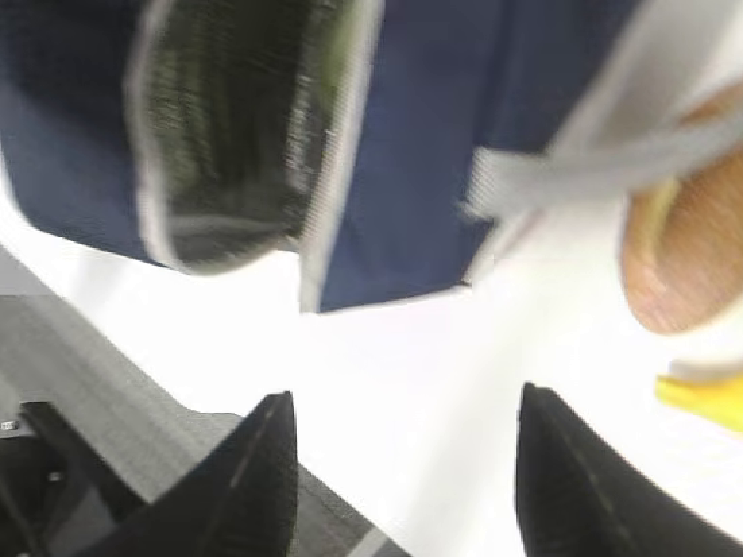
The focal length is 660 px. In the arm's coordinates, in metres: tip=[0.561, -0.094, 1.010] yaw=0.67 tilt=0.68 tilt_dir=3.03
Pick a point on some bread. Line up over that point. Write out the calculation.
Bread: pixel (705, 232)
Going straight down, the gripper lands at: (632, 363)
Offset right in the picture ≈ 0.039 m
Offset up in the picture ≈ 0.054 m
Picture right, in the arm's axes = (cos(yaw), sin(yaw)) = (cos(0.67), sin(0.67)) = (0.784, 0.621)
Picture up, in the arm's axes = (-sin(yaw), cos(yaw)) = (-0.621, 0.784)
Move = offset right × picture right + offset up × picture up = 0.039 × (0.784, 0.621) + 0.054 × (-0.621, 0.784) = (-0.003, 0.067) m
Target = tip + move = (0.561, -0.094) + (-0.003, 0.067) = (0.558, -0.027) m
Length of the move = √((-0.003)² + 0.067²) = 0.067 m
Lined up already (within 0.02 m)? 0.067 ≥ 0.02, so no
